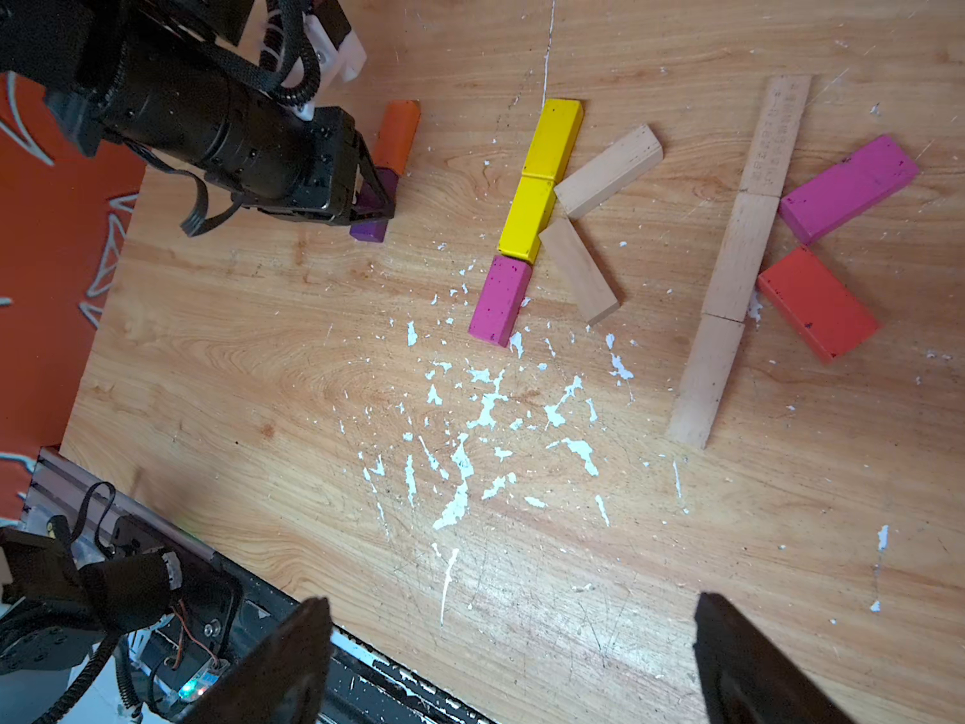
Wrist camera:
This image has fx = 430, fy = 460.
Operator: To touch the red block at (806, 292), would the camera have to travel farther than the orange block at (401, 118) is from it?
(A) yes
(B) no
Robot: B
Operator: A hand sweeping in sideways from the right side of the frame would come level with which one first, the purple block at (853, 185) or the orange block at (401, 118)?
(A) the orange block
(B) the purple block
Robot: B
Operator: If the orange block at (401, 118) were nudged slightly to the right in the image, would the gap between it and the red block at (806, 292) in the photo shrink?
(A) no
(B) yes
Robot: B
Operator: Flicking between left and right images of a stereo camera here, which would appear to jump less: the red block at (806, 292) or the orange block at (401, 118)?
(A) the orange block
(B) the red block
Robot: A
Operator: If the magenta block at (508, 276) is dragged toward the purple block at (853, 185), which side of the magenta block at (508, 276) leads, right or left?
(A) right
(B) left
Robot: A
